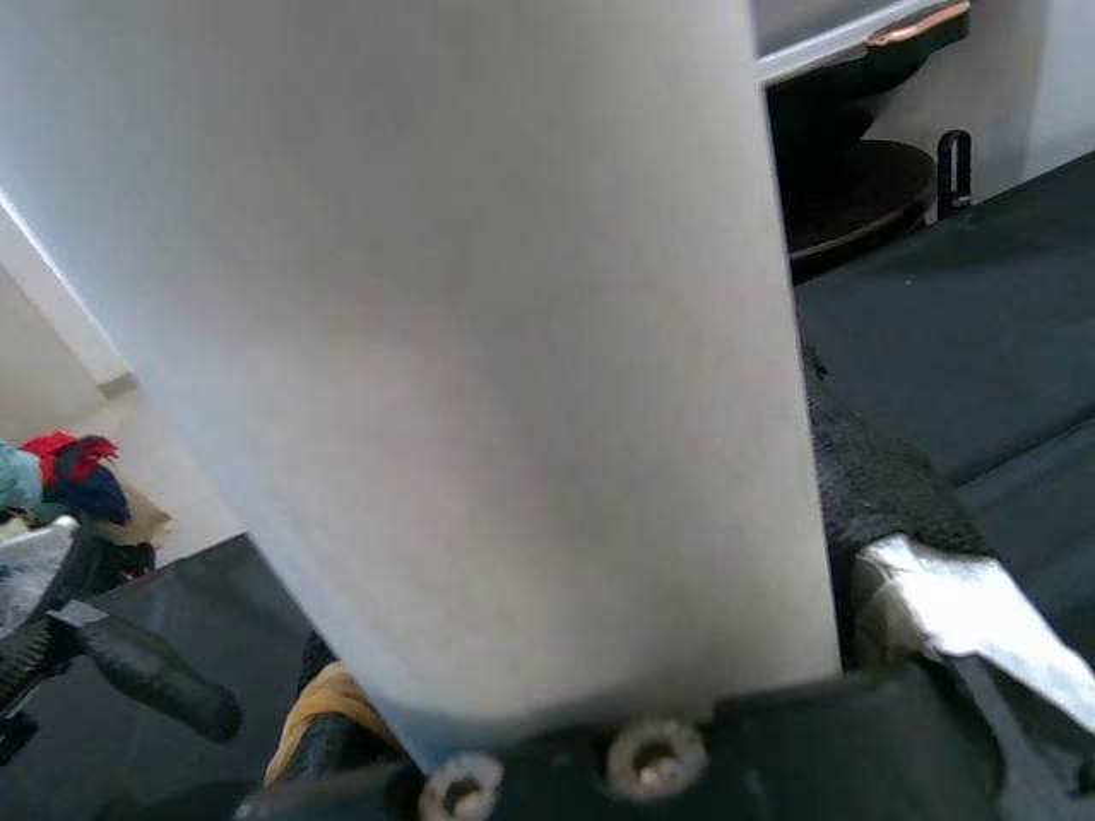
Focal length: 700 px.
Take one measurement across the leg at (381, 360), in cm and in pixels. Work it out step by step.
Physical size: about 5.5 cm
Opposite edges: (147, 392), (792, 306)
Size in pixels = sqrt((792 - 147)^2 + (392 - 306)^2) = 651 px
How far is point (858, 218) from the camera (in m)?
0.512
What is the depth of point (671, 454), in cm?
5.7
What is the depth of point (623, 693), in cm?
6.7
